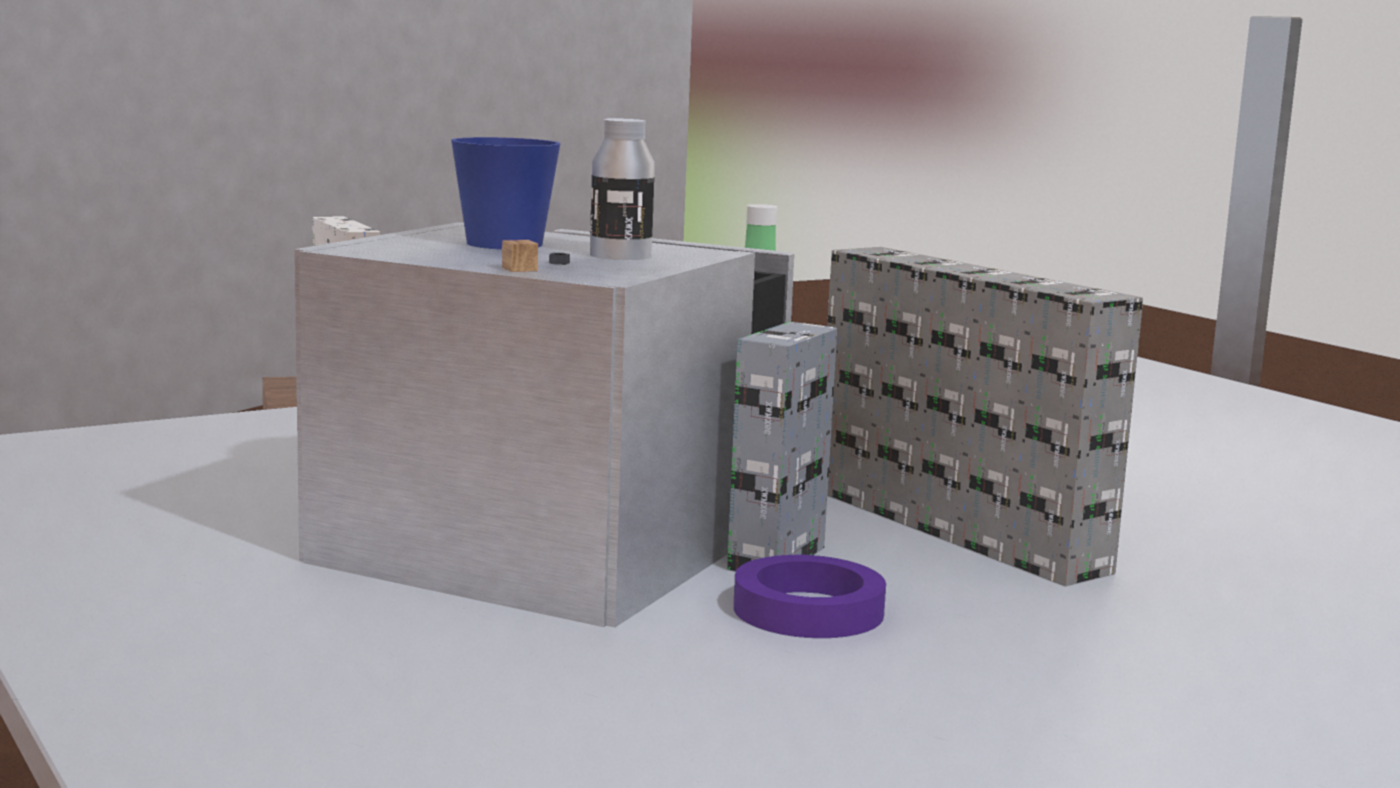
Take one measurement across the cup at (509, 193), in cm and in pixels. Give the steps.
Actual span ~ 6.8 cm
Opposite edges: (459, 193), (551, 193)
Apparent span = 551 - 459 = 92 px
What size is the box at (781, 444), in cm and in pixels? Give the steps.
Actual span ~ 17.4 cm
Opposite edges: (777, 555), (787, 323)
Apparent span = sqrt((787 - 777)**2 + (555 - 323)**2) = 232 px
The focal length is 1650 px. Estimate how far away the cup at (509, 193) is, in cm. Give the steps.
Depth = focal length * actual span / apparent span = 1650 * 6.8 / 92 = 122.0 cm
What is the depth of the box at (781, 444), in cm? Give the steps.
Depth = focal length * actual span / apparent span = 1650 * 17.4 / 232 = 123.7 cm
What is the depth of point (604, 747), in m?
0.938
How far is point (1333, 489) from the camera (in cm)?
154.6
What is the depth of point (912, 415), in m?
1.358
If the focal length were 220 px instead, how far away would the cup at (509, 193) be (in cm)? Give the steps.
Depth = focal length * actual span / apparent span = 220 * 6.8 / 92 = 16.3 cm
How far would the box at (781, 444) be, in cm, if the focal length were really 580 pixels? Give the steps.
Depth = focal length * actual span / apparent span = 580 * 17.4 / 232 = 43.5 cm
